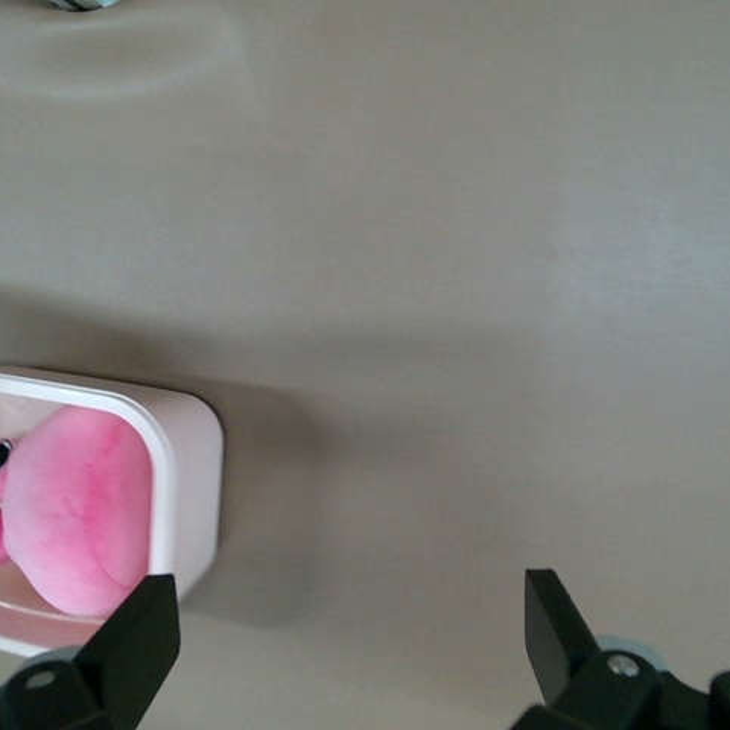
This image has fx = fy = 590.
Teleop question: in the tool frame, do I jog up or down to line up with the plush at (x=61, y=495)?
Down.
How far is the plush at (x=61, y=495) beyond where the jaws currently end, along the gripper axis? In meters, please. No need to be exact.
Around 0.30 m.
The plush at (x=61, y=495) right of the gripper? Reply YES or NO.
NO.
